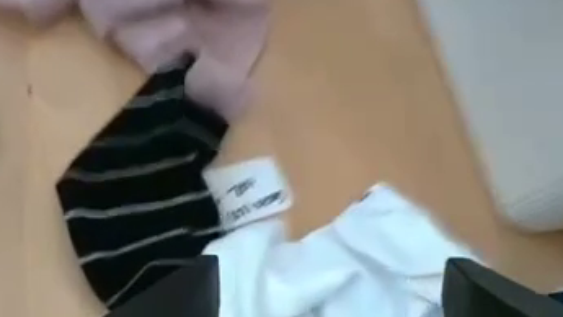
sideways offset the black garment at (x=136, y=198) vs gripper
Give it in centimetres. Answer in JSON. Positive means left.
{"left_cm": 9.1}
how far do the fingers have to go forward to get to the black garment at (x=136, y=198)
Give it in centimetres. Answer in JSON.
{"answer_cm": 16.0}
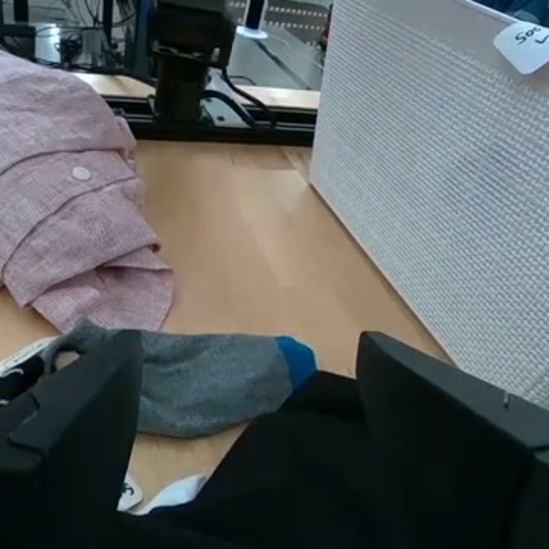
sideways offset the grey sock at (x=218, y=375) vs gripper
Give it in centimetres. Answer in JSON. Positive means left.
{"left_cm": 0.5}
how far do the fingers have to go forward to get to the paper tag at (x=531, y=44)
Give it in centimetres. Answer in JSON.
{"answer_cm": 18.9}
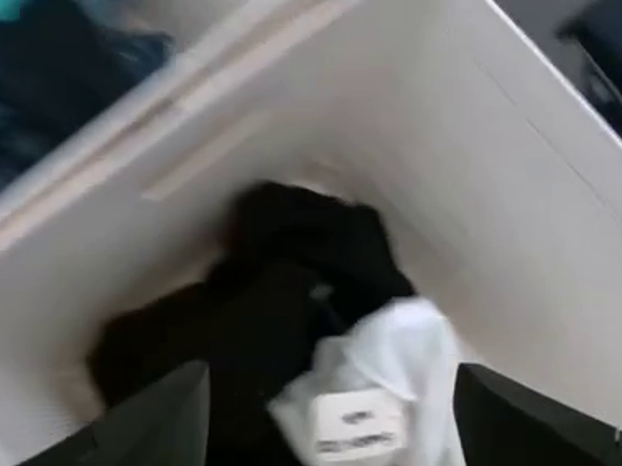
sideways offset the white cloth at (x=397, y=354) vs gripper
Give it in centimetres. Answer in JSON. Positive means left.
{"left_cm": -4.5}
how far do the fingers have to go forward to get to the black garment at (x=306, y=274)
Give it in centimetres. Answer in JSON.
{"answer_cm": 19.7}
